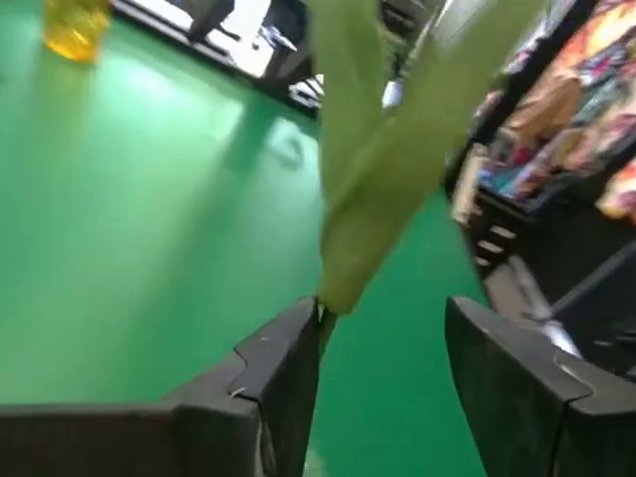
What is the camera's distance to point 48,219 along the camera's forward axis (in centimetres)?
34.4

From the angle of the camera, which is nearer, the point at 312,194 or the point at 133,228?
the point at 133,228

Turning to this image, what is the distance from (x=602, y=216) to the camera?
7.803ft

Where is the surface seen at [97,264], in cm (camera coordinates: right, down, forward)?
(-16.7, 2.0, 33.5)

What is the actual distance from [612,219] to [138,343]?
2699 millimetres

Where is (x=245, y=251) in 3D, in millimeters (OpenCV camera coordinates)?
(-70, 12, 424)

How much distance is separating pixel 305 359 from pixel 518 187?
10.221 feet

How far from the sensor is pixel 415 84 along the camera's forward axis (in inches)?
3.91

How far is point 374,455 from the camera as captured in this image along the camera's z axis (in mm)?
323

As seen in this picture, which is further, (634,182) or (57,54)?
(634,182)

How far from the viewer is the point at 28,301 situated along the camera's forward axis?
29.0 cm

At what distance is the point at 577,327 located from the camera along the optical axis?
92.19 inches

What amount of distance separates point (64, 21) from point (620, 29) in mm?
3108

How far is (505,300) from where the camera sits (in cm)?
249.1

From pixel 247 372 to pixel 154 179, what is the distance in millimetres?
408

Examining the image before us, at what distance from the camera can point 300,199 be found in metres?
0.541

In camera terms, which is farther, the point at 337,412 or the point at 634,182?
the point at 634,182

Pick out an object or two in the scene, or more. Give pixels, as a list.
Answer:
- green leaf (371, 146)
